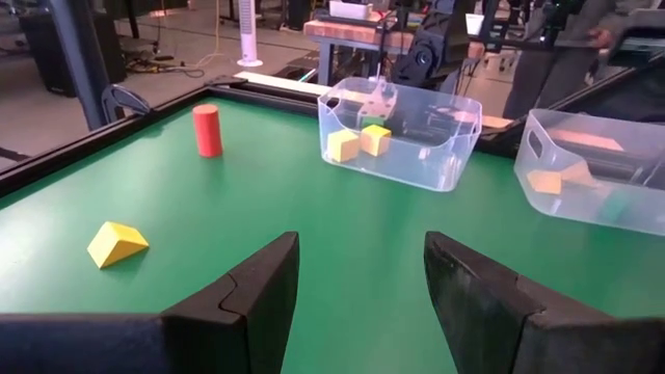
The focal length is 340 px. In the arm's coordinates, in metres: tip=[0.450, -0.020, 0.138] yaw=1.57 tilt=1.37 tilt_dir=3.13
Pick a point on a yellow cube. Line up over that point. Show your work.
Yellow cube: at (375, 135)
Going straight down, the gripper lands: below the image
Error right in the image ≈ 0.042 m
Error up in the image ≈ 0.288 m
Image right, in the arm's axes = (cos(yaw), sin(yaw)) = (cos(1.57), sin(1.57)) = (0.001, 1.000)
Image up, in the arm's axes = (-sin(yaw), cos(yaw)) = (-1.000, 0.001)
Move = error right × image right + error up × image up = 0.042 × (0.001, 1.000) + 0.288 × (-1.000, 0.001) = (-0.288, 0.042) m
Target = tip + move = (0.450, -0.020) + (-0.288, 0.042) = (0.162, 0.022) m
Length of the move = √((-0.288)² + 0.042²) = 0.291 m
Lined up to begin with (within 0.02 m)? 0.291 ≥ 0.02, so no
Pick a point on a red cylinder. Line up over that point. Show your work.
Red cylinder: at (206, 113)
Going straight down, the gripper lands: below the image
Error right in the image ≈ -0.163 m
Error up in the image ≈ 0.313 m
Image right, in the arm's axes = (cos(yaw), sin(yaw)) = (cos(1.57), sin(1.57)) = (0.001, 1.000)
Image up, in the arm's axes = (-sin(yaw), cos(yaw)) = (-1.000, 0.001)
Move = error right × image right + error up × image up = -0.163 × (0.001, 1.000) + 0.313 × (-1.000, 0.001) = (-0.313, -0.163) m
Target = tip + move = (0.450, -0.020) + (-0.313, -0.163) = (0.137, -0.183) m
Length of the move = √((-0.313)² + (-0.163)²) = 0.353 m
Lined up to begin with (within 0.02 m)? 0.353 ≥ 0.02, so no
